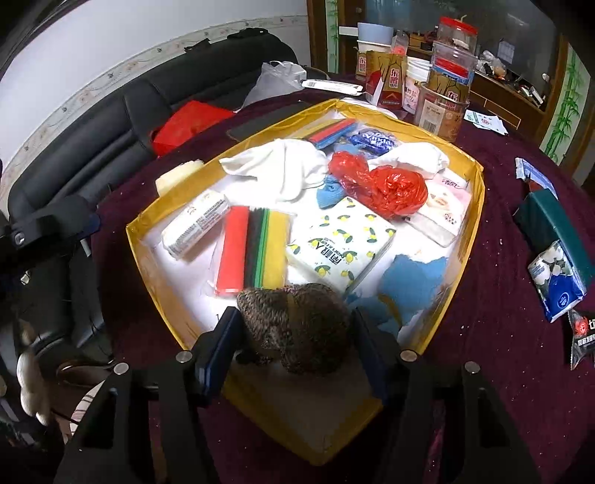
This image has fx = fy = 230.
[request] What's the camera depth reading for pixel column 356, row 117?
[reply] 27.3 centimeters
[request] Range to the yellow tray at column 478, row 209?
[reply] 15.2 centimeters
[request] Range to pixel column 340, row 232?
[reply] 16.3 centimeters
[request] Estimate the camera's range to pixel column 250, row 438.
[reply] 11.3 centimeters
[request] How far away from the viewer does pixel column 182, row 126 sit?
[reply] 67.0 centimeters
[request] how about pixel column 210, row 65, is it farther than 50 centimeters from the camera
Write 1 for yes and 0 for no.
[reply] 1
